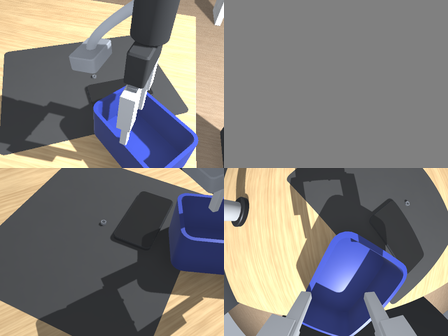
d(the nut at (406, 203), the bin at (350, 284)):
21 cm
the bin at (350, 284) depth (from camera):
19 cm
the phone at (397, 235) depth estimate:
16 cm
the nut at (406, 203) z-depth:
15 cm
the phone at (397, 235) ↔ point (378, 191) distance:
10 cm
